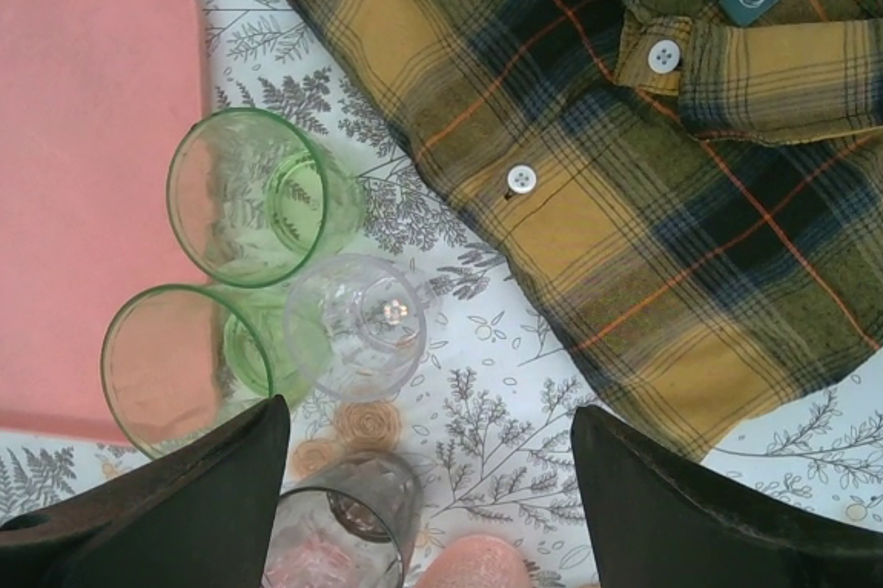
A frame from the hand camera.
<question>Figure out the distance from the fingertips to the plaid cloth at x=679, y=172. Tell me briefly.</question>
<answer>roughly 16.8 cm</answer>
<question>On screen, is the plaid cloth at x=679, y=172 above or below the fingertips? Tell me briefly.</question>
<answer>The plaid cloth at x=679, y=172 appears above the fingertips in the 2D image.</answer>
